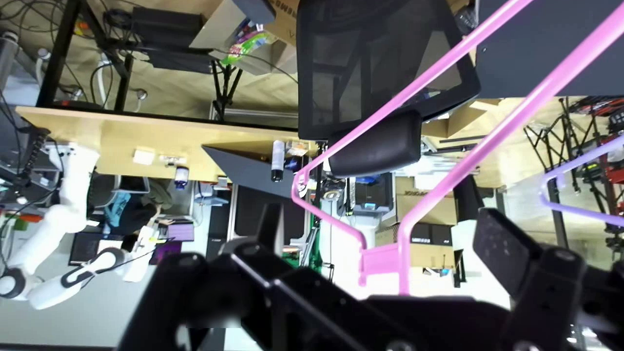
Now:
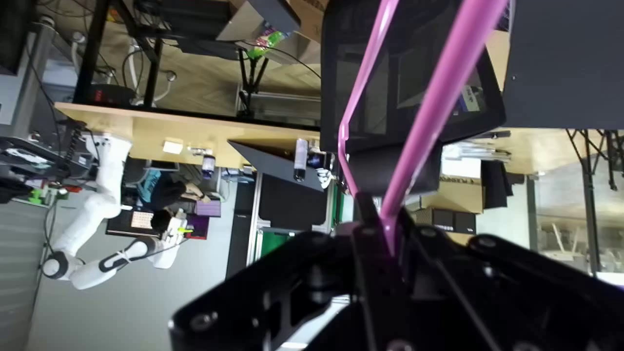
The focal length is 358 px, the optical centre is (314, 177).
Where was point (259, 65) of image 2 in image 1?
[232, 77]
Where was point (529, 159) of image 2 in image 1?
[497, 171]
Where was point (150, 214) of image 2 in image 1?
[119, 242]
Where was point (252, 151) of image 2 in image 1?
[227, 156]
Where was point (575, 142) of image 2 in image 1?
[538, 151]
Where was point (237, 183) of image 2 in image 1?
[211, 207]
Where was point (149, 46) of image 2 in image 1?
[119, 59]
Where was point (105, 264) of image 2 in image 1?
[68, 279]
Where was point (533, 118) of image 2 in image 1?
[505, 88]
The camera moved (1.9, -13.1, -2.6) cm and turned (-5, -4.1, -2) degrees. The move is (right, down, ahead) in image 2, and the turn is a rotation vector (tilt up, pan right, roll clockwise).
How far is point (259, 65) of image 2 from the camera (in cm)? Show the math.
Match in image 1: (232, 77)
Lens distortion: small
Corrected for the turn = (232, 77) rotated by (5, 4.1, 2) degrees = (261, 42)
Shift in y = 42 - 65 = -23 px
Pixels from centre = 42 - 177 = -135 px
Depth = (focal length · move down - pixels from centre · move ahead) / shift = (358 · (-13.1) - (-135) · (-2.6)) / (-23) = (-4689.8 - 351) / (-23) = -5040.8 / (-23) = 219.2 cm
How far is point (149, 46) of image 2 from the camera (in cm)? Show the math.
Match in image 1: (119, 59)
Lens distortion: small
Corrected for the turn = (119, 59) rotated by (5, 4.1, 2) degrees = (150, 22)
Shift in y = 22 - 46 = -24 px
Pixels from centre = 22 - 177 = -155 px
Depth = (focal length · move down - pixels from centre · move ahead) / shift = (358 · (-13.1) - (-155) · (-2.6)) / (-24) = (-4689.8 - 403) / (-24) = -5092.8 / (-24) = 212.2 cm
